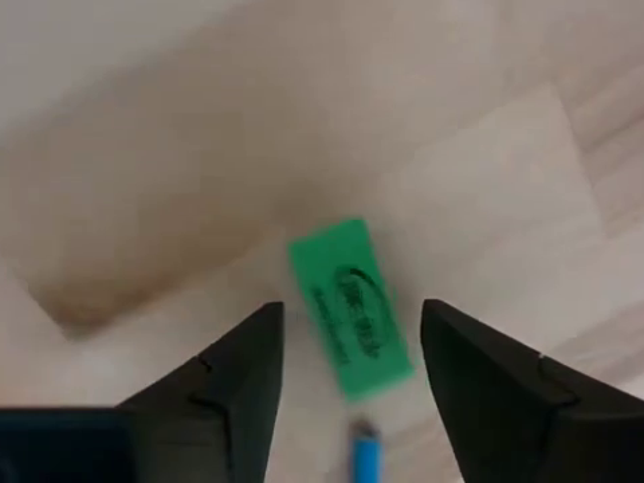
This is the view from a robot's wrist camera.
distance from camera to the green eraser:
109 mm.
